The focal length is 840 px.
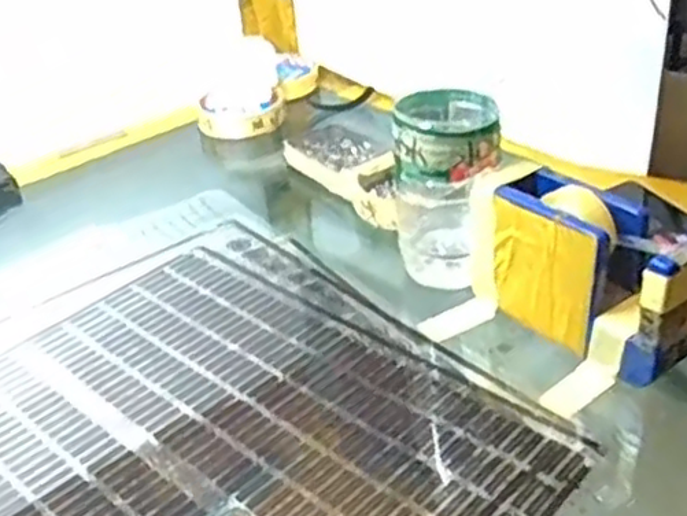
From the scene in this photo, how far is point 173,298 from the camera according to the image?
0.56 metres

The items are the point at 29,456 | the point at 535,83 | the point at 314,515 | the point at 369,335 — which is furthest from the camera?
the point at 535,83

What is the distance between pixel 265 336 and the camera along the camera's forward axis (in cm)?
51.4

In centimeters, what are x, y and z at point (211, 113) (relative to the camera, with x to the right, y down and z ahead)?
(-12.4, -13.6, 79.4)

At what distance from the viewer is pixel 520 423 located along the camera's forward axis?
17.19 inches

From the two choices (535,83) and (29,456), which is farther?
(535,83)

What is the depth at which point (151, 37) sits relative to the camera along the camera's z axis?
89.4 cm

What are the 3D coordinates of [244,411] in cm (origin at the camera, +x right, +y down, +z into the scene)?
(-5.4, 8.3, 45.9)

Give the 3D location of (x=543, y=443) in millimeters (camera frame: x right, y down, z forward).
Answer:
(101, 93, 422)

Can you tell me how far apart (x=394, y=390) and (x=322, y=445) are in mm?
56

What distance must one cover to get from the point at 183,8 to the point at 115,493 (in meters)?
0.60

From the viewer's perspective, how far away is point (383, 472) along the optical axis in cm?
41.3

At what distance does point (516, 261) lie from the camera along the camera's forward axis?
0.49 meters

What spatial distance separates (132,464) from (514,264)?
23.8cm

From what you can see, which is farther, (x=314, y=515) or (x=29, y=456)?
(x=29, y=456)

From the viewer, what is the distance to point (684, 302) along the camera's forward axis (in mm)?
428

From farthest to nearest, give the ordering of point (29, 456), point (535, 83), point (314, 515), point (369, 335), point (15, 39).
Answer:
1. point (15, 39)
2. point (535, 83)
3. point (369, 335)
4. point (29, 456)
5. point (314, 515)

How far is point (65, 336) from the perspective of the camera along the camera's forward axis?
20.86 inches

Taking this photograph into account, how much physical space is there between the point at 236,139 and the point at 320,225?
260 mm

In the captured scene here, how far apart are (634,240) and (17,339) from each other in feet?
1.23

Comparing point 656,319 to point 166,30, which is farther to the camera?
point 166,30

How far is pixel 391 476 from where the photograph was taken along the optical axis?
16.13 inches

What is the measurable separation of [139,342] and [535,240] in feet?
0.81
